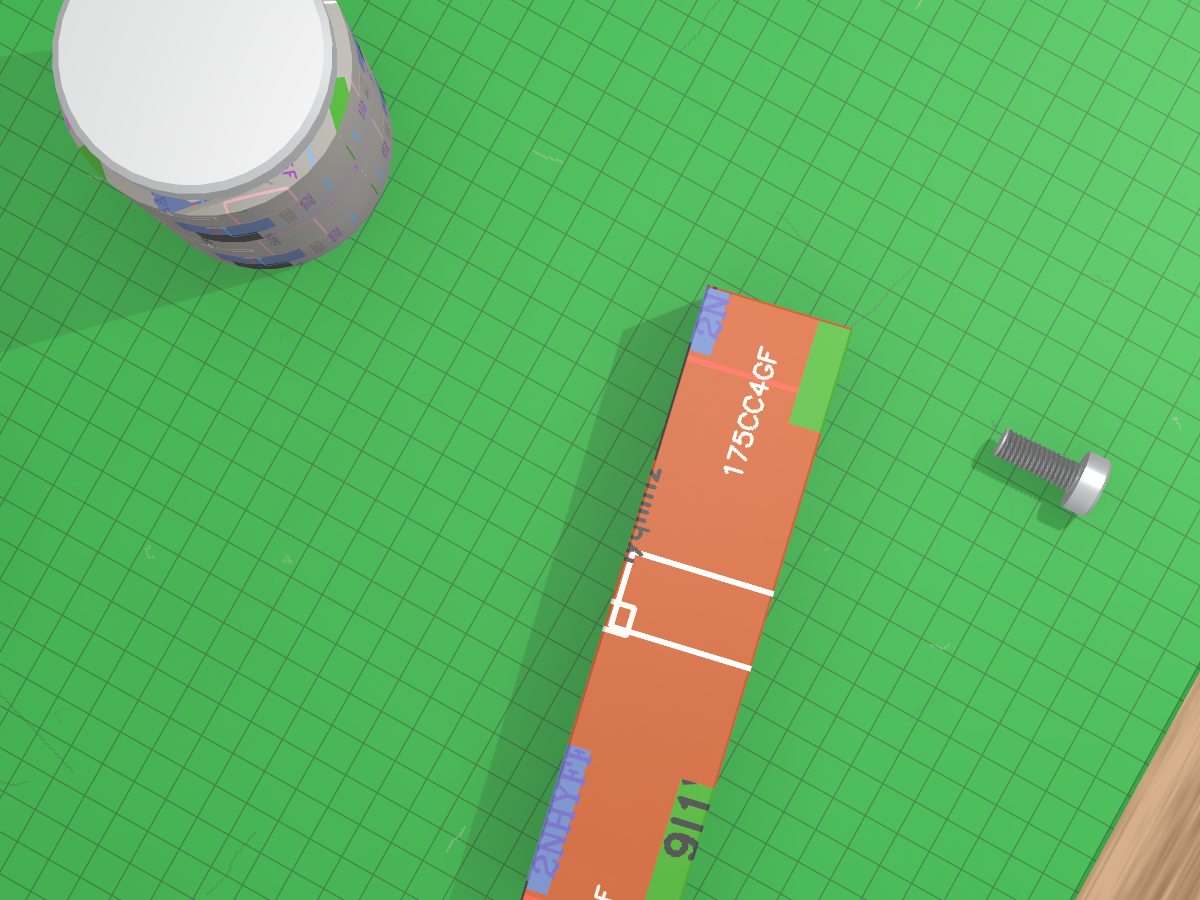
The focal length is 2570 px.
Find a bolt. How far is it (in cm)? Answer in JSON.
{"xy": [1058, 470], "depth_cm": 78.5}
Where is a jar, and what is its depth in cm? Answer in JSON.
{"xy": [228, 119], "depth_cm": 66.0}
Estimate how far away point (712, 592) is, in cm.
75.9
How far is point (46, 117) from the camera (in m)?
0.806
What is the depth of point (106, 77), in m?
0.661
